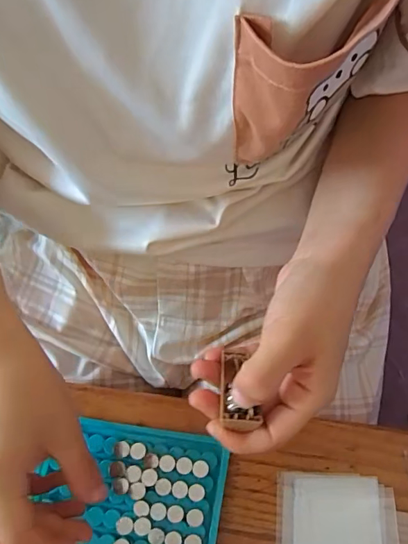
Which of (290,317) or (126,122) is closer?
(290,317)

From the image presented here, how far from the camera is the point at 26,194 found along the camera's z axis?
0.35 meters

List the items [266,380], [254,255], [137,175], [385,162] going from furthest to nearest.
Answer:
[254,255] > [137,175] > [385,162] > [266,380]

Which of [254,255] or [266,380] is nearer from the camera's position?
[266,380]

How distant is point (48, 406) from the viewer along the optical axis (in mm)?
261

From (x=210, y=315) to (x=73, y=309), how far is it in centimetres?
11.1

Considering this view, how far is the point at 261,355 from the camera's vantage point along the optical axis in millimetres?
215

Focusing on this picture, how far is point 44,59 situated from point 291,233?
0.601ft

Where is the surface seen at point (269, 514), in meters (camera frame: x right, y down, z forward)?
(0.045, 0.167, 0.292)

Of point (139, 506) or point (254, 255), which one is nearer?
point (139, 506)

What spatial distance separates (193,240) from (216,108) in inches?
3.90

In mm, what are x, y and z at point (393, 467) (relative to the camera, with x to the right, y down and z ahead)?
(134, 138, 296)

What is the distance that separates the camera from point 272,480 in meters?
0.30

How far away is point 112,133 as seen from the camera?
0.26m

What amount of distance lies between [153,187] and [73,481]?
0.19m

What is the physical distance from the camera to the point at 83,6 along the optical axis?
0.678 feet

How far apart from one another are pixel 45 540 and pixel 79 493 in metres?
0.03

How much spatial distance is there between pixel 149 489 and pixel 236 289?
6.23 inches

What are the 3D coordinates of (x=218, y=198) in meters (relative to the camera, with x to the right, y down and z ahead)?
(0.010, -0.047, 0.310)

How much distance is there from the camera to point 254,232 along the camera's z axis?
1.103 feet

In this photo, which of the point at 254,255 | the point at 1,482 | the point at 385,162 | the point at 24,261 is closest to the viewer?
the point at 1,482

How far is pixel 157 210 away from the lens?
0.31 m

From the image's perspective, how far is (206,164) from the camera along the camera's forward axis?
0.30 metres
